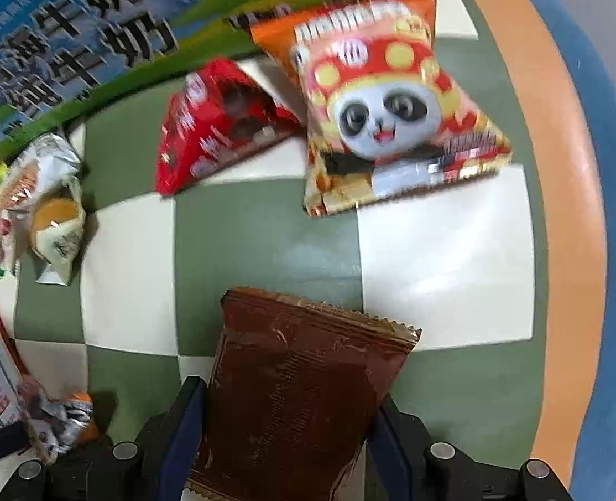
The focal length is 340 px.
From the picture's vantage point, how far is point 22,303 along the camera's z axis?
17.0cm

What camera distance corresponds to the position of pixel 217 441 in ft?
0.318

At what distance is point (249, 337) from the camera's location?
0.100m

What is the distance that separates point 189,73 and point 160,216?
8.4 cm

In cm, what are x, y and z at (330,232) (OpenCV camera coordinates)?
(0.9, -0.7, 14.1)

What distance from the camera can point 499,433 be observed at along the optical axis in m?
0.129

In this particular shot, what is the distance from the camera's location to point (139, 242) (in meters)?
0.153

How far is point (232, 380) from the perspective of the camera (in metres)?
0.099

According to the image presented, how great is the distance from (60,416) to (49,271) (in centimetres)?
8.9

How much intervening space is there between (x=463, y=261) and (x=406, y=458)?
9.1 cm

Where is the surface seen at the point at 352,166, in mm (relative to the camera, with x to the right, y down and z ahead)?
(18, -34, 135)

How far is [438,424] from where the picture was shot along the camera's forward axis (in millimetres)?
127

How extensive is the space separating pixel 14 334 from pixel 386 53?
0.890 ft

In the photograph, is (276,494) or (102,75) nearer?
(276,494)

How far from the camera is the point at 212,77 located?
0.397 ft

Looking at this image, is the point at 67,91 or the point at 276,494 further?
the point at 67,91

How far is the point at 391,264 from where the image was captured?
0.452 ft

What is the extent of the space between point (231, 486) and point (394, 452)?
0.059m

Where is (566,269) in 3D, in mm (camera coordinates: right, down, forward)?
(129, 5, 135)

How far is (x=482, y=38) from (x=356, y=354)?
174 millimetres

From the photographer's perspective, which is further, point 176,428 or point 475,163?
point 475,163
